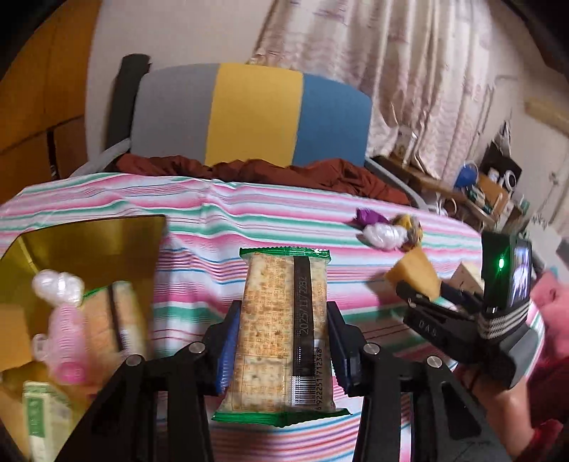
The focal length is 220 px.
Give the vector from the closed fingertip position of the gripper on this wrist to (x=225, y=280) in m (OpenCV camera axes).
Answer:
(-0.060, -0.001, 0.093)

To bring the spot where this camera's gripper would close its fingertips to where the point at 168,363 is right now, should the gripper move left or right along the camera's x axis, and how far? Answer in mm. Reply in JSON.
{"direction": "left", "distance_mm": 44}

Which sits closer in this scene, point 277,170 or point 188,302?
point 188,302

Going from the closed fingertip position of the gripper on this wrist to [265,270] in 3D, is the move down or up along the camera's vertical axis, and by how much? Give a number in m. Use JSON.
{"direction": "up", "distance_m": 0.022}

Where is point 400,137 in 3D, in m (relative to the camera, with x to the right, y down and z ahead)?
(0.712, -0.673, 1.055)

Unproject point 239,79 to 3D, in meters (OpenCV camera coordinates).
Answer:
(-0.181, -0.714, 0.705)

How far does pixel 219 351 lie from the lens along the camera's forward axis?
0.246 ft

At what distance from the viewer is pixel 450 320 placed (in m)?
0.134

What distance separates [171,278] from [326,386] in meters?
0.186

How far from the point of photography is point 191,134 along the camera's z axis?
76.9cm

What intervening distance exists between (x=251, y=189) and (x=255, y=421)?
38.6cm

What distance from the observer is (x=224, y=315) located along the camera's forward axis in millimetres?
189

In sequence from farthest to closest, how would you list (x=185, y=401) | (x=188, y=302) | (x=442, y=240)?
(x=442, y=240) → (x=188, y=302) → (x=185, y=401)

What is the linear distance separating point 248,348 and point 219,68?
1031mm

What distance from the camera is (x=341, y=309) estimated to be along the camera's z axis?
0.219 metres

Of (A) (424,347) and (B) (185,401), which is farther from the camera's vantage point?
(A) (424,347)

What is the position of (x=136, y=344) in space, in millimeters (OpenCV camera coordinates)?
(-108, 71, 124)

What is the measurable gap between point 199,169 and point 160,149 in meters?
0.511

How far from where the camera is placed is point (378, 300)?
240mm

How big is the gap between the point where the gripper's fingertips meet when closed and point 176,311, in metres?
0.110

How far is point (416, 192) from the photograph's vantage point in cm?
90.5

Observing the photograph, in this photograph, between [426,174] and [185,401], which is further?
[426,174]

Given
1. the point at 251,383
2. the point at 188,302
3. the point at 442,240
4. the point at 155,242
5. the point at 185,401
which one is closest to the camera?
the point at 185,401

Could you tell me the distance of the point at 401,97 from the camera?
0.872 metres

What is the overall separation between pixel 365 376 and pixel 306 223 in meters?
0.292

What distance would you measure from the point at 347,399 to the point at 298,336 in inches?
3.94

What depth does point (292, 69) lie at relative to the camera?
33.30 inches
